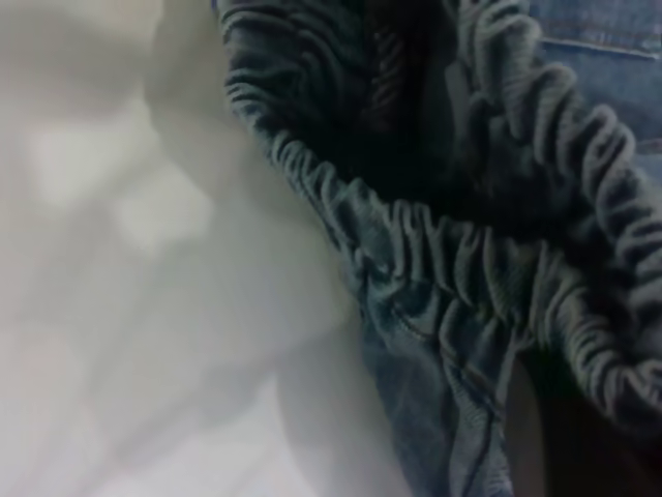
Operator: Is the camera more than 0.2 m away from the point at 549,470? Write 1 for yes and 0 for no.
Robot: 0
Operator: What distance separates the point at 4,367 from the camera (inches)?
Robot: Estimated at 7.3 in.
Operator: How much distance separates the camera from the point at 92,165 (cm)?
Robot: 19.3 cm, roughly.
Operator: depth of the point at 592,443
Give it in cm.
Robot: 8.8 cm or so.
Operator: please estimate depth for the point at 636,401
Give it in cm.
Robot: The camera is 9.8 cm from the point at 636,401.
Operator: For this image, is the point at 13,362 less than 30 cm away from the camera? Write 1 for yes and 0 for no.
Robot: 1
